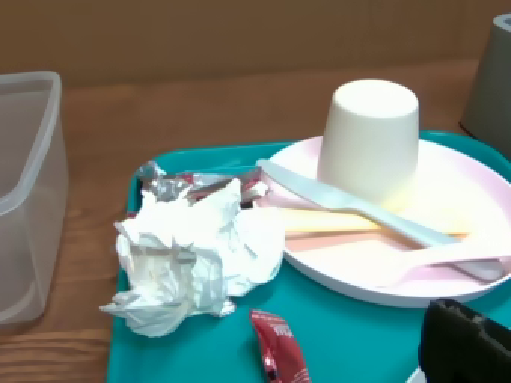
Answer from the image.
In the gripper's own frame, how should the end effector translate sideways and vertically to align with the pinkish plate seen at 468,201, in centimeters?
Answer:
right: 20.7 / down: 12.6
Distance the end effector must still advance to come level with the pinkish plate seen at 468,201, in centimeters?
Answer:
23.6
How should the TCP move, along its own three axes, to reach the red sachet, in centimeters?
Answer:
right: 4.8 / down: 13.5 / forward: 10.1
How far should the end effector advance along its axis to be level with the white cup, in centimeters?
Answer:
22.6
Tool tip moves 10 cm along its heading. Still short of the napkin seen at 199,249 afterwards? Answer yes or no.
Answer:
Yes
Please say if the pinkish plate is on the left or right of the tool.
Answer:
right
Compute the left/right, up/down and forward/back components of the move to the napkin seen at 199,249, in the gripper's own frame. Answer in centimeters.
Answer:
right: 0.6 / down: 9.5 / forward: 14.1
